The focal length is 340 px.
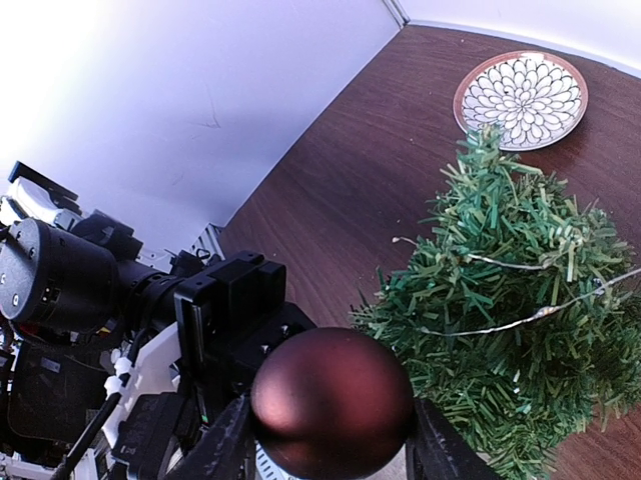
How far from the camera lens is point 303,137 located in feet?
2.420

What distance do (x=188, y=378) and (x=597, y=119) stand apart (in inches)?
21.32

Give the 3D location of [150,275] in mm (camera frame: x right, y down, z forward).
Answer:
(-112, 24, 198)

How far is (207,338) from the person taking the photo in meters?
0.154

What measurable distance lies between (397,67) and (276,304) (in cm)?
63.3

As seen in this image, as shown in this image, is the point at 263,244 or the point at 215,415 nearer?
the point at 215,415

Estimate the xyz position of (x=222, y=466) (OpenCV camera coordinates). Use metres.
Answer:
(-0.024, 0.053, 0.064)

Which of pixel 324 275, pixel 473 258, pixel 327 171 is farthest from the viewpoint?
pixel 327 171

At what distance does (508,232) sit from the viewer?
0.114 m

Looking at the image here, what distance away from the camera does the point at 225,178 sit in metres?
0.769

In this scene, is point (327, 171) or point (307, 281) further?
point (327, 171)

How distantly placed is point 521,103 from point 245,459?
1.754ft

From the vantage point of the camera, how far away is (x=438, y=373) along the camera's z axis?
139 mm

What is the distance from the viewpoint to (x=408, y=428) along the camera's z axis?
8.0 cm

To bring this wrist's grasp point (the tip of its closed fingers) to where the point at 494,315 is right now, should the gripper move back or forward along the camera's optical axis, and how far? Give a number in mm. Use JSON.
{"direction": "forward", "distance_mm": 37}

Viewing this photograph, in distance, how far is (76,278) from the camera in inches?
5.69

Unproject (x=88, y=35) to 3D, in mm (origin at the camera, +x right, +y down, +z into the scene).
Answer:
(-451, -385, 457)

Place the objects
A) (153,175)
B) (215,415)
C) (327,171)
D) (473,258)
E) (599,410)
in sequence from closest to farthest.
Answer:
(473,258) → (215,415) → (599,410) → (327,171) → (153,175)

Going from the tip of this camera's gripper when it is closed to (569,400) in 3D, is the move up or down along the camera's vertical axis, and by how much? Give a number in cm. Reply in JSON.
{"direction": "down", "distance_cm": 1.8}

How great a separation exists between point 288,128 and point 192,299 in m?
0.692

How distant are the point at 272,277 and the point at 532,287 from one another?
13.2cm

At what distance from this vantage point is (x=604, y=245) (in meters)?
0.106

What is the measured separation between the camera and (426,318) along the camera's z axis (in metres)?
0.126

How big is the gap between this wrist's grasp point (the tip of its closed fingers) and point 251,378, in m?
0.065

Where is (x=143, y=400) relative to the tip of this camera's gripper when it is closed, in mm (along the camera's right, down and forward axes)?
(-77, 13, 23)

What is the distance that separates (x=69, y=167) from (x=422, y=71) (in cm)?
75.6
